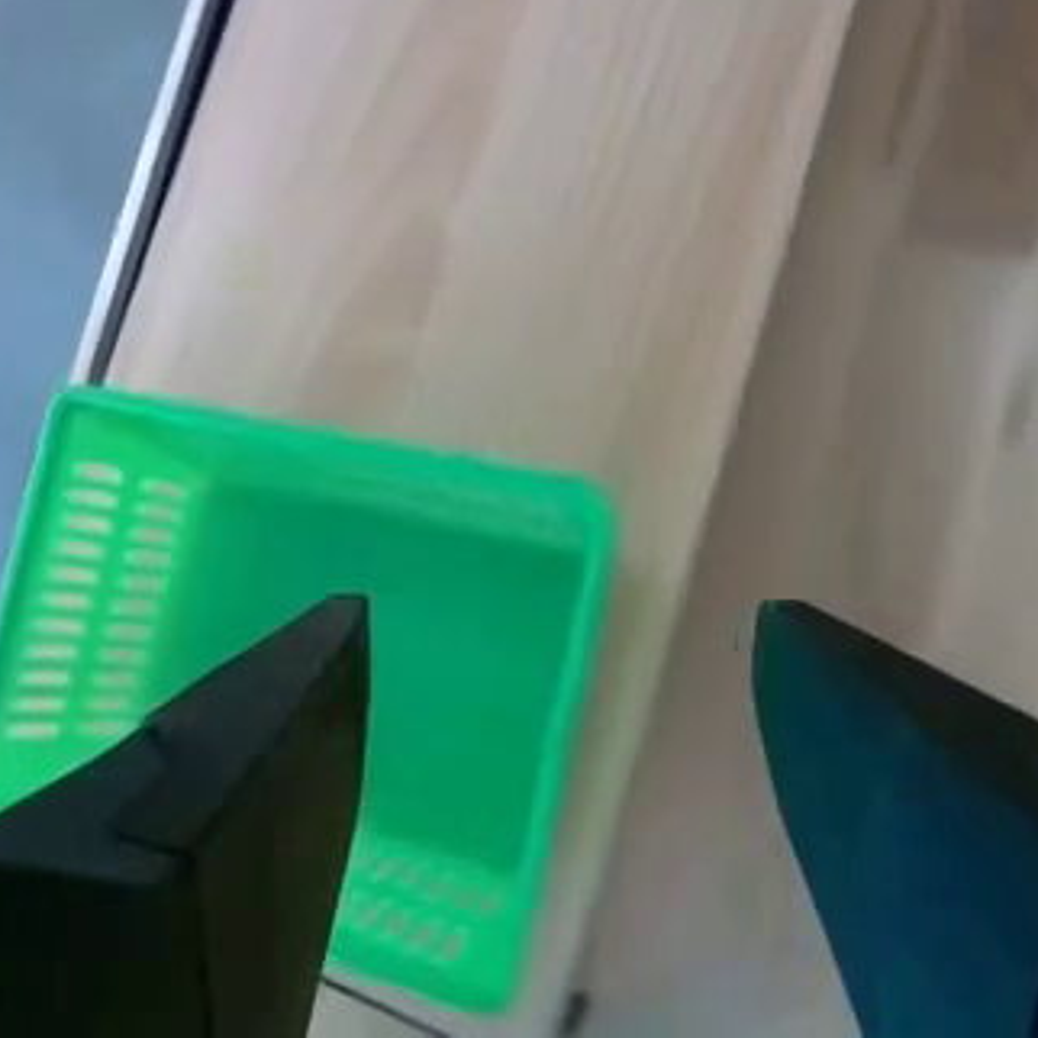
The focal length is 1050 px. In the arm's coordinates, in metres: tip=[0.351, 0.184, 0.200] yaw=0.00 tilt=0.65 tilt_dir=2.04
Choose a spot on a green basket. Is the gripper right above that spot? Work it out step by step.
Green basket: at (456, 639)
Where the gripper would land: (763, 681)
Error right in the picture ≈ -0.078 m
Error up in the picture ≈ 0.012 m
Picture right, in the arm's axes = (cos(yaw), sin(yaw)) = (cos(0.00), sin(0.00)) = (1.000, 0.000)
Picture up, in the arm's axes = (-sin(yaw), cos(yaw)) = (0.000, 1.000)
Move = error right · picture right + error up · picture up = -0.078 · (1.000, 0.000) + 0.012 · (0.000, 1.000) = (-0.078, 0.012) m
Target = tip + move = (0.351, 0.184) + (-0.078, 0.012) = (0.273, 0.196) m
Distance to move = √((-0.078)² + 0.012²) = 0.079 m
Lined up (within 0.02 m)? 0.079 ≥ 0.02, so no
